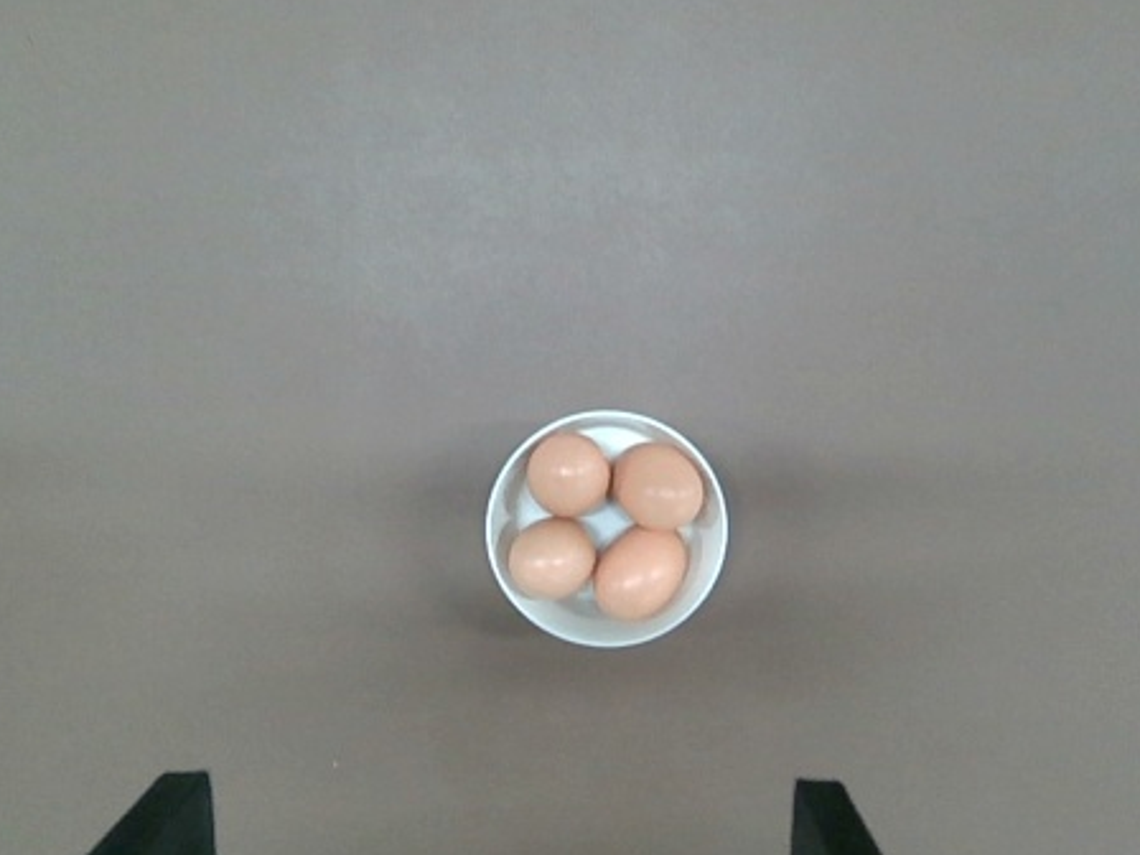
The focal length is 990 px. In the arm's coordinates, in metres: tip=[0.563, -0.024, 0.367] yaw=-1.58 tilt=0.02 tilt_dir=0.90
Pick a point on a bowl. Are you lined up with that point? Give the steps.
Bowl: pixel (601, 627)
Spot straight below the gripper: (559, 498)
Error right in the picture ≈ 0.020 m
Error up in the picture ≈ -0.068 m
Picture right, in the arm's axes = (cos(yaw), sin(yaw)) = (cos(-1.58), sin(-1.58)) = (-0.009, -1.000)
Picture up, in the arm's axes = (-sin(yaw), cos(yaw)) = (1.000, -0.009)
Move = error right × picture right + error up × picture up = 0.020 × (-0.009, -1.000) + (-0.068) × (1.000, -0.009) = (-0.068, -0.019) m
New position = tip + move = (0.563, -0.024) + (-0.068, -0.019) = (0.495, -0.043) m
Length of the move = √((-0.068)² + (-0.019)²) = 0.071 m
Lined up (within 0.02 m)? 0.071 ≥ 0.02, so no
